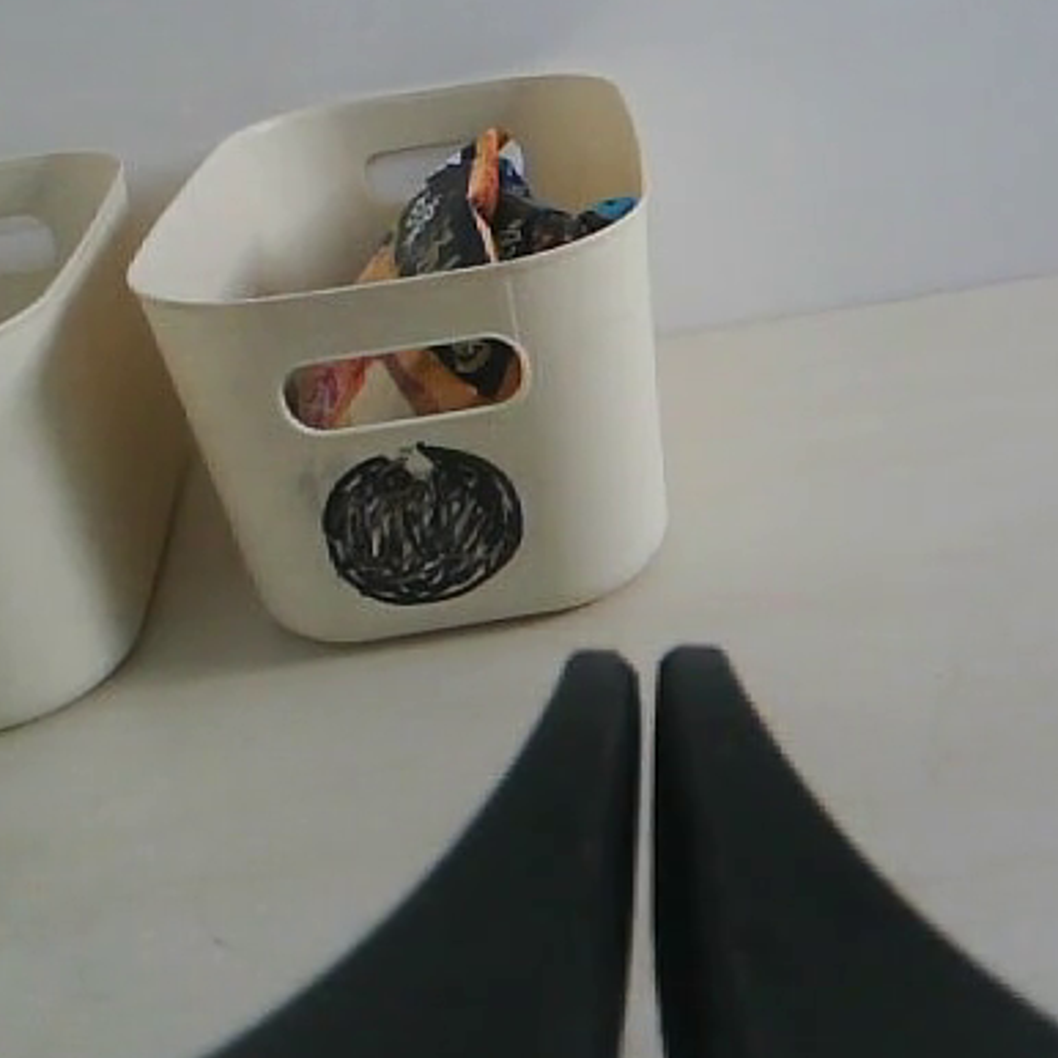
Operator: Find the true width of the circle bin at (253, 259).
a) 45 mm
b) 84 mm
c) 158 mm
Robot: c)
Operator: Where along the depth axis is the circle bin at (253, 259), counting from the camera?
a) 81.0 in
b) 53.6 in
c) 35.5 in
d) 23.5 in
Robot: d)
